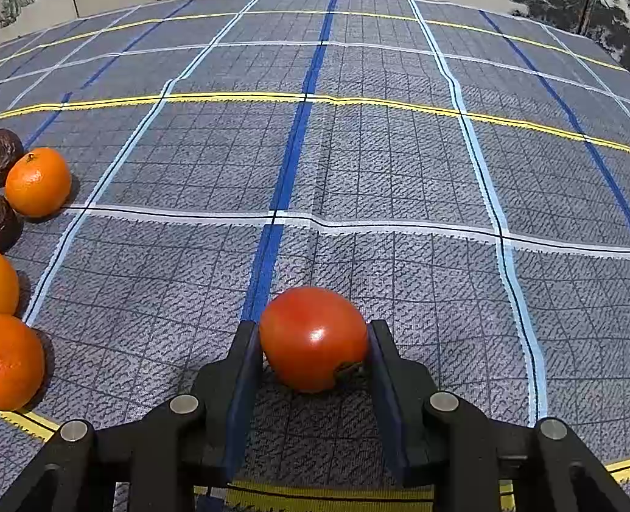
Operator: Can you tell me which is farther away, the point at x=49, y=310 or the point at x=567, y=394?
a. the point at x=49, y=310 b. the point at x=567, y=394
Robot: a
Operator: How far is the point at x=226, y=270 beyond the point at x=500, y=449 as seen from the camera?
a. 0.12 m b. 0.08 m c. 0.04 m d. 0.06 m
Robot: b
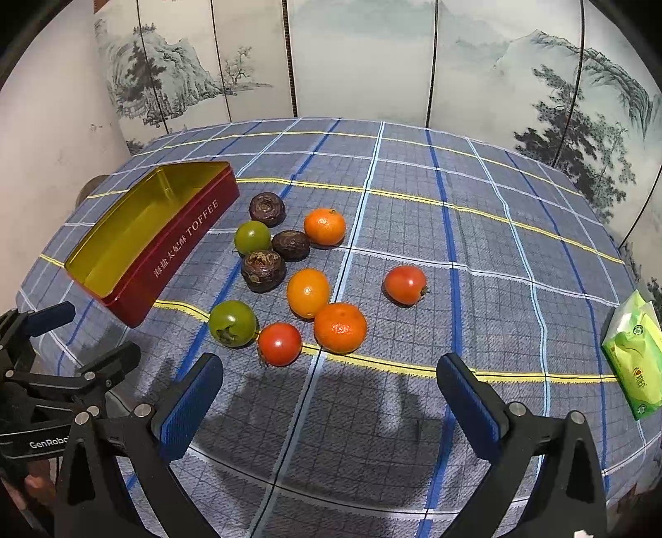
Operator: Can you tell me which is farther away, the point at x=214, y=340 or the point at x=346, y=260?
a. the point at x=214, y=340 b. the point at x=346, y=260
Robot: b
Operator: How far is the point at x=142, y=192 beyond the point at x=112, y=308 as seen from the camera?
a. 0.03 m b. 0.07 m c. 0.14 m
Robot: c
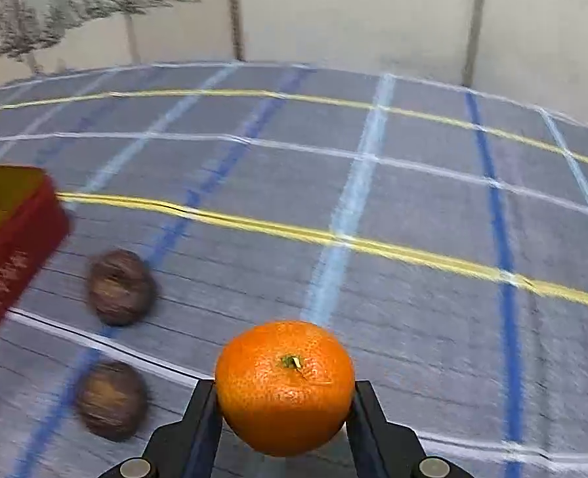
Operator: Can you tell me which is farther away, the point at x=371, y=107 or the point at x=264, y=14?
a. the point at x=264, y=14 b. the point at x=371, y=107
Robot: a
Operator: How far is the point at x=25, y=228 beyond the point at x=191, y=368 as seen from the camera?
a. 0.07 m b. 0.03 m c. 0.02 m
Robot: b
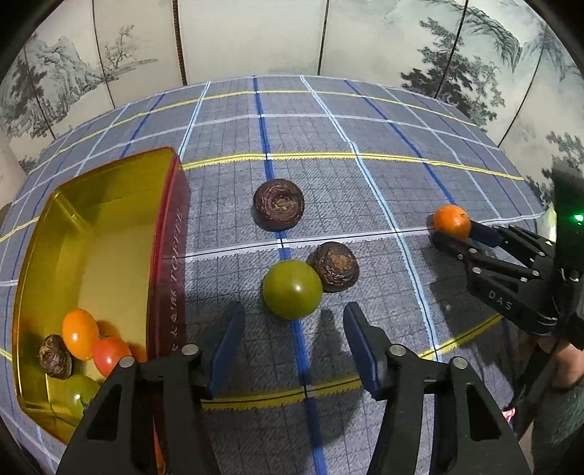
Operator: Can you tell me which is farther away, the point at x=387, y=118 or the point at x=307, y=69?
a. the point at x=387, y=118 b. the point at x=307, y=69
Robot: b
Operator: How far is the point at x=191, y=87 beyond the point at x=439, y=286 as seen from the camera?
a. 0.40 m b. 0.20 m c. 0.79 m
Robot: b
